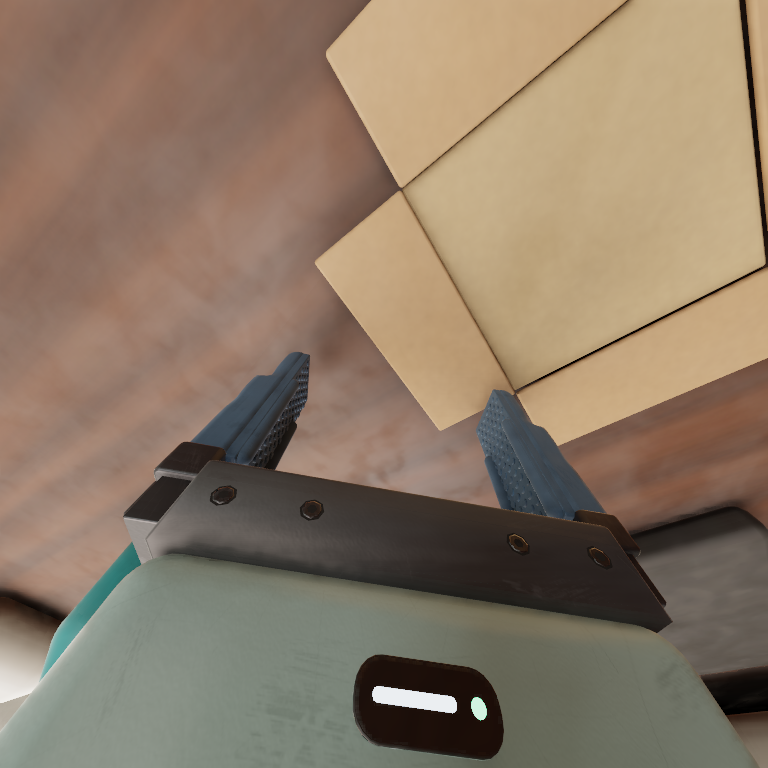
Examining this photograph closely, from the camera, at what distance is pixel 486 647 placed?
4.3 centimetres

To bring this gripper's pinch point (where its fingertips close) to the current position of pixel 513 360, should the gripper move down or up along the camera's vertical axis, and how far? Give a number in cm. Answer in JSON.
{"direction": "up", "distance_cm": 1.8}

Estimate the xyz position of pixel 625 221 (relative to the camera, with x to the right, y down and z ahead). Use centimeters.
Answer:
(10.5, -7.1, 12.4)

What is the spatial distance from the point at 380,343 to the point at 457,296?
4.5 centimetres

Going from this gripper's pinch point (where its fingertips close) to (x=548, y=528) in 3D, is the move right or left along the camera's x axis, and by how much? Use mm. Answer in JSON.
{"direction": "right", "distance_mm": 30}

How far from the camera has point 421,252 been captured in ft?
0.431

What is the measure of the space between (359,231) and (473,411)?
0.376 ft

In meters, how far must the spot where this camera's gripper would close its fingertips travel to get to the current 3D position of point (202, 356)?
0.118

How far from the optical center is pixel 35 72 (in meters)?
0.113

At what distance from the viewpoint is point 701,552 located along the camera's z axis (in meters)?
0.194

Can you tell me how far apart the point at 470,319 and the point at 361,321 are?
0.056 metres

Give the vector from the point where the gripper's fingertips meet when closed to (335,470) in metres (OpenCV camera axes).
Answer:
(-0.042, 0.057, 0.054)

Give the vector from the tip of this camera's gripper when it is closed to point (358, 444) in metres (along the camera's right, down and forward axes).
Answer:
(-0.025, 0.036, 0.042)

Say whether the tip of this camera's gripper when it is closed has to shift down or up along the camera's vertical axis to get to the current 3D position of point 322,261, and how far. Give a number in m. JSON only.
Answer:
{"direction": "up", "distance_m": 0.063}

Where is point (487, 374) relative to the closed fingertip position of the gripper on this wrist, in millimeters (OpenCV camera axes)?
(50, -11, 6)

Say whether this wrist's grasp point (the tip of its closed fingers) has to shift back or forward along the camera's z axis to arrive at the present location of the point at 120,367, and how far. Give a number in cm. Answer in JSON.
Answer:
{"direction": "forward", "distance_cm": 2.2}

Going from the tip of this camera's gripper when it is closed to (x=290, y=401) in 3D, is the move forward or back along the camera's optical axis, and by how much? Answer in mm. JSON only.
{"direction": "back", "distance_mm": 30}

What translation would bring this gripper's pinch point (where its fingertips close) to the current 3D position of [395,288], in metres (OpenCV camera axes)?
(-0.002, -0.052, -0.014)

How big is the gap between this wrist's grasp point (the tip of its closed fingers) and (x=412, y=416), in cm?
3.4

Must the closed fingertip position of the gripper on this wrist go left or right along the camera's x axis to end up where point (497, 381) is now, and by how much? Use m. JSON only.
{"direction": "right", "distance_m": 0.057}
